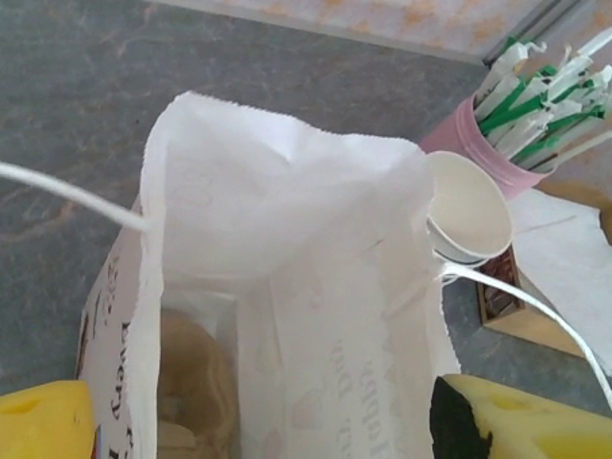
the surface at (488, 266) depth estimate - 61.6 centimetres
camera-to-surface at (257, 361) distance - 35.3 centimetres
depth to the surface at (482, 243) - 38.8 centimetres
